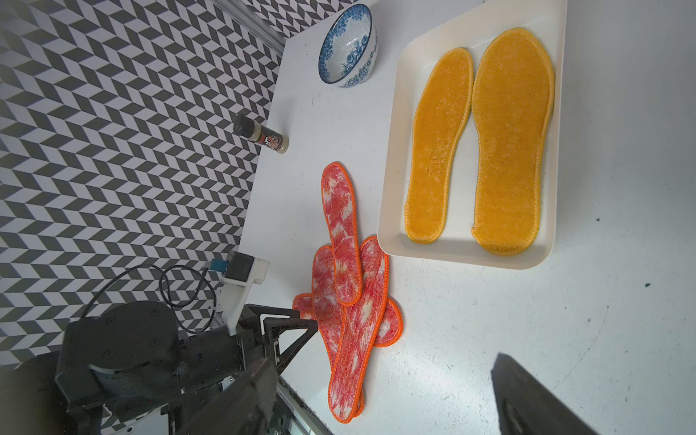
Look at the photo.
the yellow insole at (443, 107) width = 0.058 meters
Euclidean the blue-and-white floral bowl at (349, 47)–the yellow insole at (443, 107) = 0.240 meters
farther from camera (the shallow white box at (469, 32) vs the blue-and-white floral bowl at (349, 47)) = The blue-and-white floral bowl
